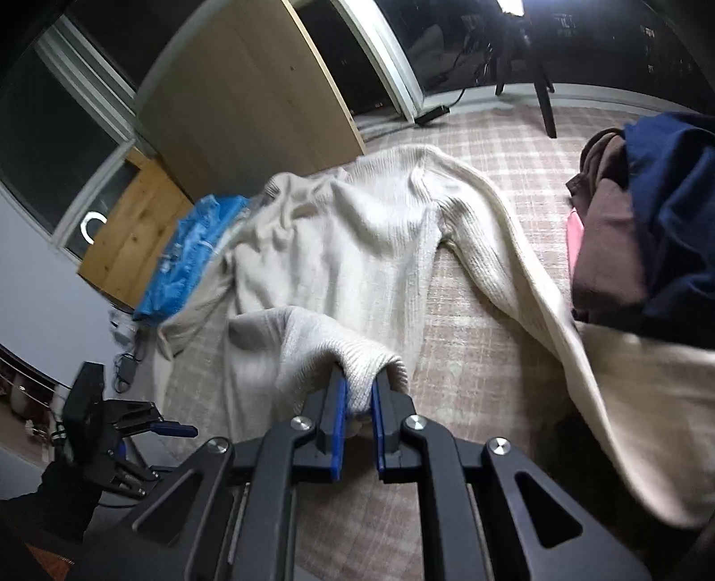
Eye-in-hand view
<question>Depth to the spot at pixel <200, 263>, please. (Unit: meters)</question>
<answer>0.461 meters</answer>
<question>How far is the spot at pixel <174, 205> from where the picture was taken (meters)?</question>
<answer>0.652 meters</answer>
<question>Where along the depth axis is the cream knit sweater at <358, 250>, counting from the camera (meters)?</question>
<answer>0.320 meters</answer>
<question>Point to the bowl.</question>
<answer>This photo doesn't show any bowl.</answer>
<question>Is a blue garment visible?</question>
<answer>Yes</answer>
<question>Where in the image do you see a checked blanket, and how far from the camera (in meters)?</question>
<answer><483, 367>, 0.192 meters</answer>
